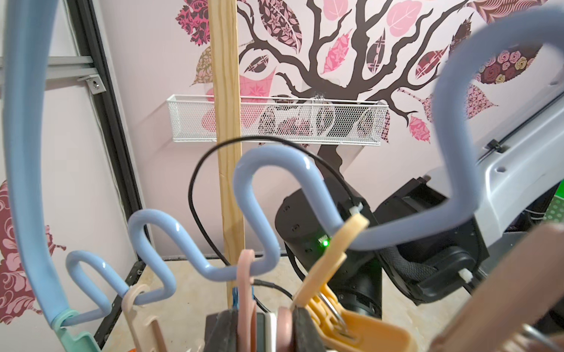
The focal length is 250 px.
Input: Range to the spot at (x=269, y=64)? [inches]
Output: approximately 20.8 inches
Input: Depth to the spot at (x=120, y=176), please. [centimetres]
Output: approximately 56.0 centimetres
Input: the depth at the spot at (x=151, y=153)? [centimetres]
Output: approximately 57.9 centimetres
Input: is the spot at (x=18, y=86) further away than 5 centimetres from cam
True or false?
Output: true
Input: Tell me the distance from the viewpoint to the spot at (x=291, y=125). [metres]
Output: approximately 0.581 metres
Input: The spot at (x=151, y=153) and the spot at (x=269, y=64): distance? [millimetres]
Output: approximately 337 millimetres
